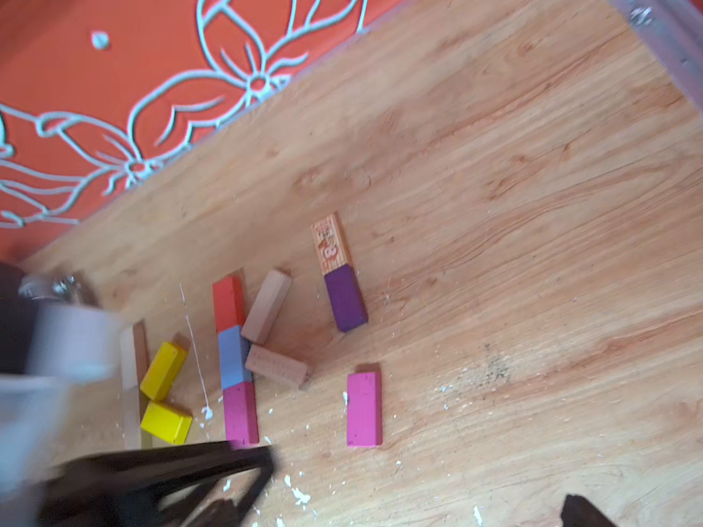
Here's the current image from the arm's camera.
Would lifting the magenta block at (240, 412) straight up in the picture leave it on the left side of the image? yes
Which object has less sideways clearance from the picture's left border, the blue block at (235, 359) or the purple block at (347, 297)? the blue block
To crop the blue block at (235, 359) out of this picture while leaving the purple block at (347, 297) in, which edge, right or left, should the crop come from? left
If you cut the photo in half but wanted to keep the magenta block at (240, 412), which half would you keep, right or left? left
